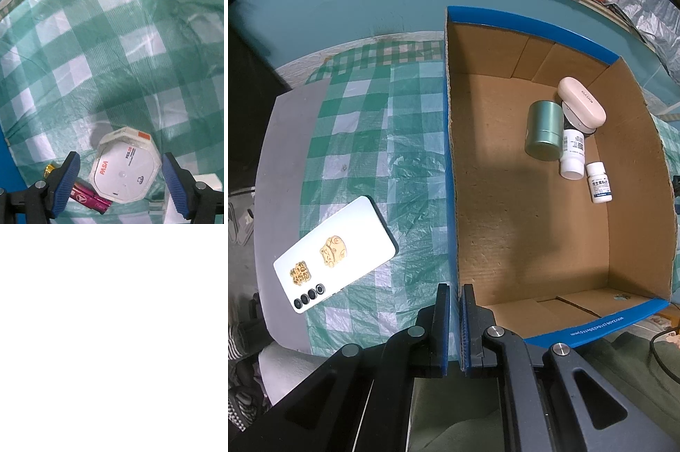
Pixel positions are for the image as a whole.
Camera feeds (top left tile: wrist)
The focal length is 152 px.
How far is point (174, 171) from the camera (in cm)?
8.7
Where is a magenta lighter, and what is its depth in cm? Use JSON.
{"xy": [91, 199], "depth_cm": 13.9}
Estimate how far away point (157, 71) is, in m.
0.12
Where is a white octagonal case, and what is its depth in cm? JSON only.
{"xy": [126, 171], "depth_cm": 11.4}
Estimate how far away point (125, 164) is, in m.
0.11
